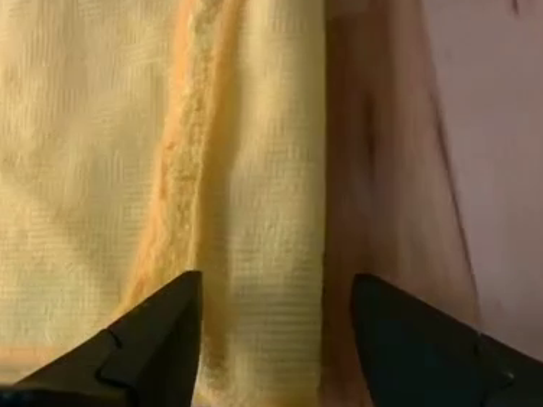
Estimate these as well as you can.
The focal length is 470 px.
Question: Say how much deeper the point at 208,120 sits than the point at 428,375.
Answer: By about 0.049 m.

Question: The point at 444,272 and the point at 116,65: which one is nearer to the camera?
Answer: Closer: the point at 444,272

Question: What distance is the point at 265,179 from the camera at?
Answer: Depth: 0.115 m.

Question: The point at 98,205 is how far from the camera?
Answer: About 0.132 m from the camera.

